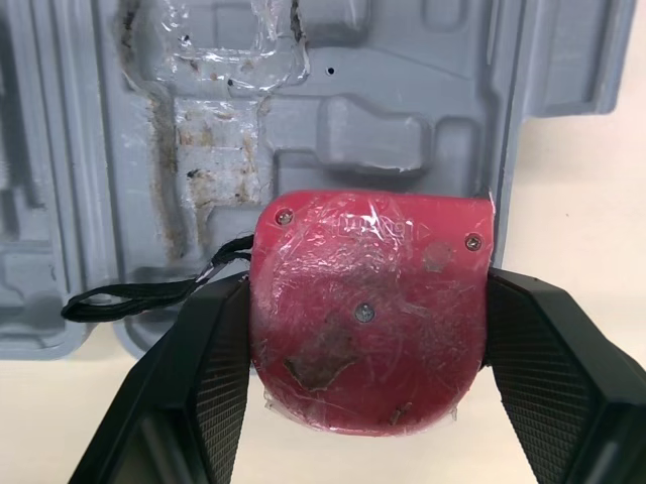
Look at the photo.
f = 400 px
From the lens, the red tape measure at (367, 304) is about 4 inches away.
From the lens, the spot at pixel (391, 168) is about 5 inches away.
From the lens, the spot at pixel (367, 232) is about 4 inches away.
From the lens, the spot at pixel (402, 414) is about 3 inches away.
